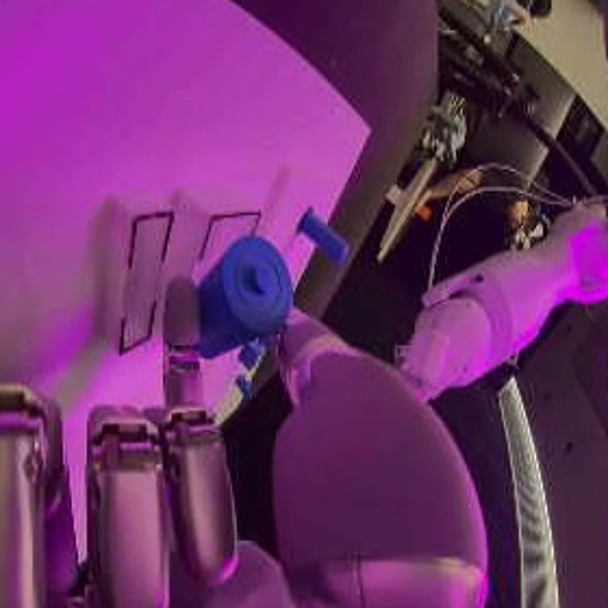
Question: Find the depth of the white plate located at <3, 118>.
Answer: The z-distance from the camera to the white plate located at <3, 118> is 0.041m.

Question: How far from the camera would you say the spot at pixel <122, 140> is?
Answer: The spot at pixel <122, 140> sits 0.078m from the camera.

Question: What's the camera's distance to the spot at pixel <394, 140>?
Answer: The picture puts the spot at pixel <394, 140> at a depth of 0.431m.

Question: Need depth of the spot at pixel <209, 90> from the camera.
Answer: The spot at pixel <209, 90> sits 0.099m from the camera.

Question: How much more depth does the spot at pixel <398, 116> have than the spot at pixel <150, 57>?
Answer: Along the optical axis, the spot at pixel <398, 116> is offset behind the spot at pixel <150, 57> by 0.309m.

Question: How distant is the white plate located at <3, 118> from the spot at pixel <209, 90>?
Answer: From the spot at pixel <209, 90> to the white plate located at <3, 118> it is 0.072m.

Question: Now find how far the spot at pixel <114, 163> is from the spot at pixel <285, 183>.
Answer: As the crow flies, the spot at pixel <285, 183> to the spot at pixel <114, 163> is 0.125m.

